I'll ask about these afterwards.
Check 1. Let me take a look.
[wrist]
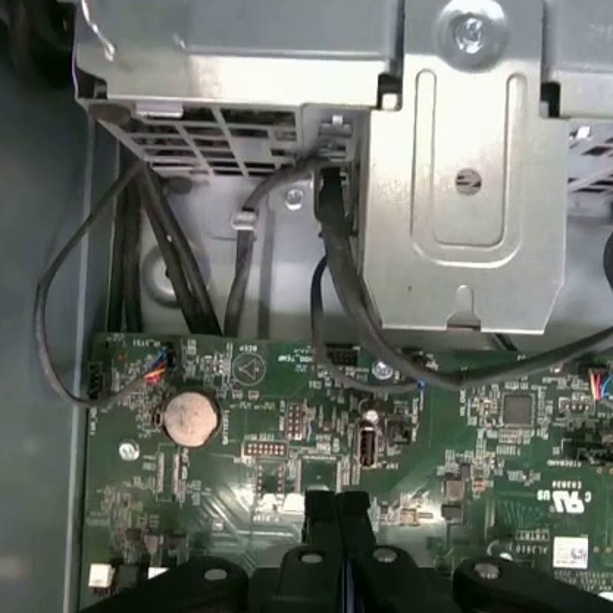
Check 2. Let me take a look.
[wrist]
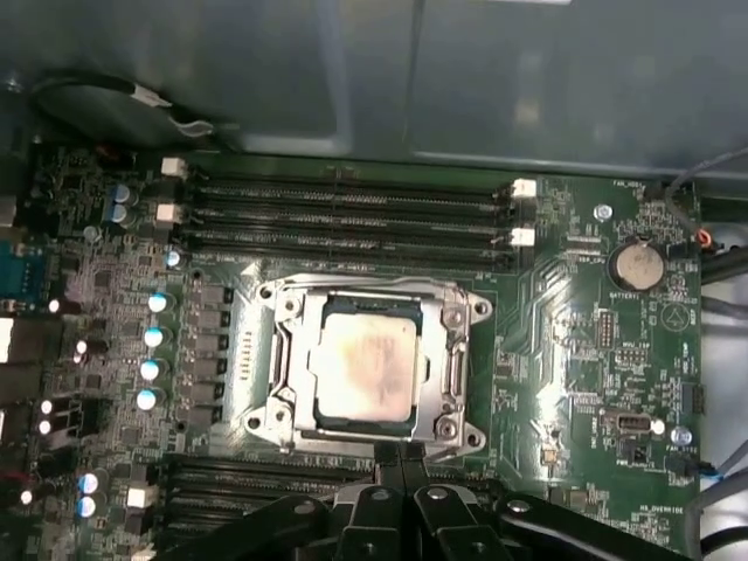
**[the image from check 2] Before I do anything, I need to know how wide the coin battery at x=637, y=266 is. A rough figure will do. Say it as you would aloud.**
two centimetres

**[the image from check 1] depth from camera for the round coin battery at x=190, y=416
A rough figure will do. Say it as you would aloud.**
twenty-one centimetres

